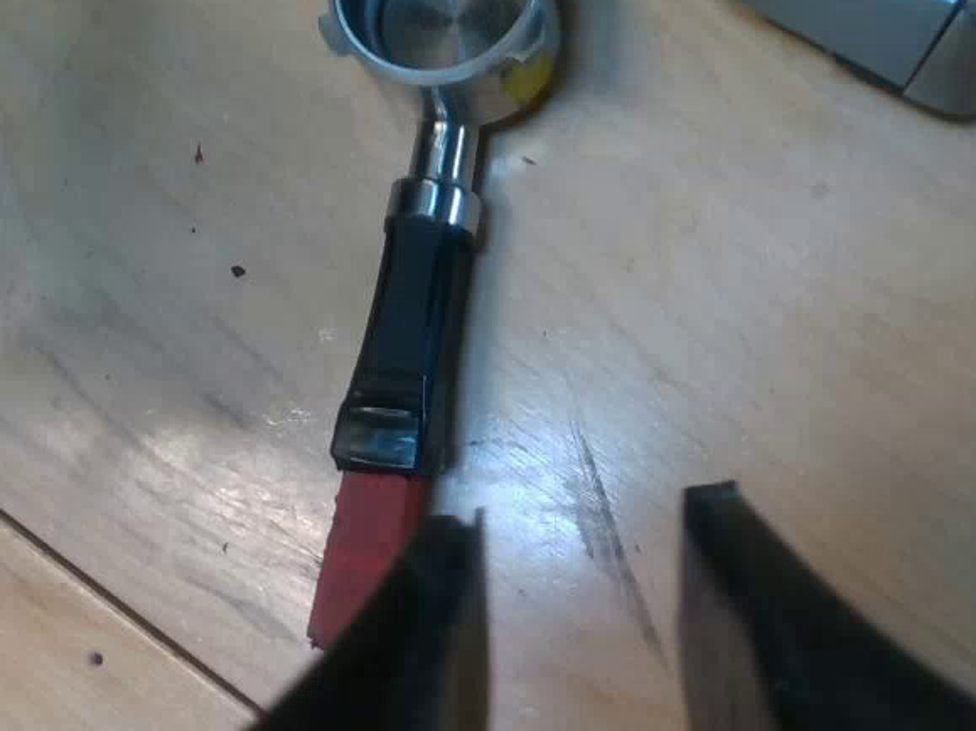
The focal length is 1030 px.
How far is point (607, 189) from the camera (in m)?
0.30
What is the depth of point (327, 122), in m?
0.32
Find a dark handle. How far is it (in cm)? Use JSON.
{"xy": [395, 415], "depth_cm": 27.7}
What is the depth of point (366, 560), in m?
0.27
